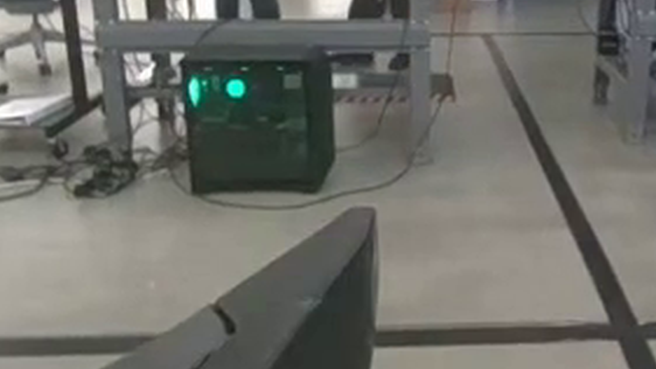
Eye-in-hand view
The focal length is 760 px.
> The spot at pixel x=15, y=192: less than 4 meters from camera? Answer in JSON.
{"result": true}
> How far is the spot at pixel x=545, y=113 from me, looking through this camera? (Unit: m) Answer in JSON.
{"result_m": 3.51}
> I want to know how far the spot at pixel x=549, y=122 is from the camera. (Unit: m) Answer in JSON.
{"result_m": 3.36}
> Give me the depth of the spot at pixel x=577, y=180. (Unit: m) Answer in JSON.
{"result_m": 2.76}
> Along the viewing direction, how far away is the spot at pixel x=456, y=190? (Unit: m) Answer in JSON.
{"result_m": 2.73}
